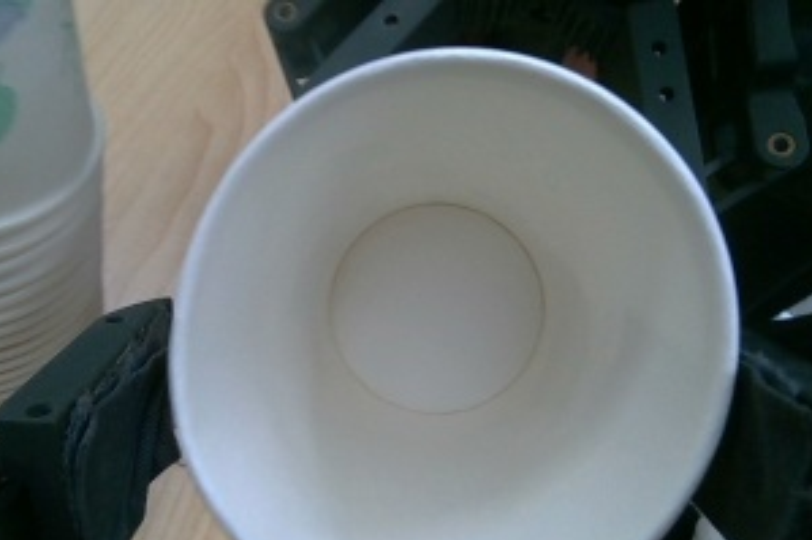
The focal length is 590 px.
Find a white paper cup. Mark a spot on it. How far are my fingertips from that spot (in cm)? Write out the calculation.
Where the fingertips would meet: at (395, 365), depth: about 11.4 cm
White paper cup: at (454, 351), depth: about 12.7 cm
Forward = object depth - fingertip depth = 12.7 - 11.4 = 1.3 cm
Right of the fingertips: about 1.4 cm
Down from the fingertips: about -0.2 cm
Total distance = sqrt(forward^2 + right^2 + down^2) = sqrt(1.3^2 + 1.4^2 + (-0.2)^2) = 1.9 cm
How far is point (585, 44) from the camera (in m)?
0.132
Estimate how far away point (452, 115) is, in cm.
9.2
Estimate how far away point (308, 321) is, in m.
0.120
